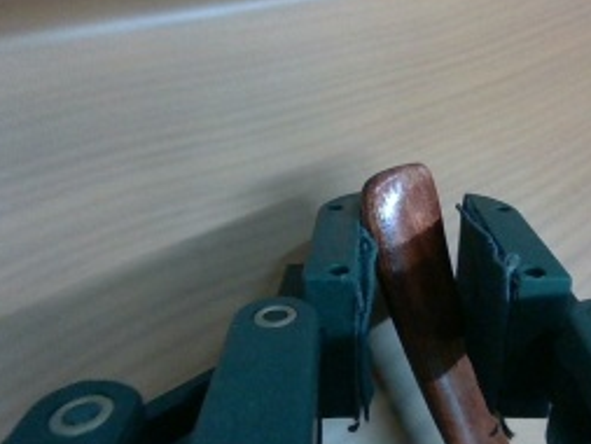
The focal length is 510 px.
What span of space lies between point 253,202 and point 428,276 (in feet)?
0.133

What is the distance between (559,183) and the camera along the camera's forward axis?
0.462 feet

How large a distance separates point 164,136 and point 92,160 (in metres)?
0.014

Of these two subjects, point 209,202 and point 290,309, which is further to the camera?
point 209,202

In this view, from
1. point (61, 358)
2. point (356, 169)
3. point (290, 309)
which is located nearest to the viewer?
point (290, 309)

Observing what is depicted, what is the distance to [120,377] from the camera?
91 millimetres

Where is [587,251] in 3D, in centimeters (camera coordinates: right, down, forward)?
(8.6, 0.9, 13.9)

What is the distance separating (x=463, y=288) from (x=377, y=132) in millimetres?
49

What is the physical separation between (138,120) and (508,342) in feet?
0.257

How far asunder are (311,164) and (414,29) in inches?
2.07

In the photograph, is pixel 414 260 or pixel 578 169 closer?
pixel 414 260

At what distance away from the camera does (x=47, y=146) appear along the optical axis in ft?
0.317

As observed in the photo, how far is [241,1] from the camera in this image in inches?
4.59

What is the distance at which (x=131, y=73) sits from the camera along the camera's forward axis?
0.344ft

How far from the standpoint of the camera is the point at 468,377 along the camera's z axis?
8.7 cm

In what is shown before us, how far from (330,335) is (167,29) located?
75 mm

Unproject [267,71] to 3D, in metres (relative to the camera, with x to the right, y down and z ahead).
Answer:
(-0.006, -0.034, 0.115)

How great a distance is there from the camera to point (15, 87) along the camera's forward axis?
3.82 inches

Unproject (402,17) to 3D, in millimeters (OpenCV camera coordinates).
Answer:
(29, -55, 134)

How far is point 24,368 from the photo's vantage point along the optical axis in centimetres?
8.7

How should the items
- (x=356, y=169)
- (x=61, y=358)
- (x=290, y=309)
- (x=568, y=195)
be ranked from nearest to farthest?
(x=290, y=309) < (x=61, y=358) < (x=356, y=169) < (x=568, y=195)

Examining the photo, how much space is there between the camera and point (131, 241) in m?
0.097

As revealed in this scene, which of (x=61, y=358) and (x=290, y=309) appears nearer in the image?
(x=290, y=309)
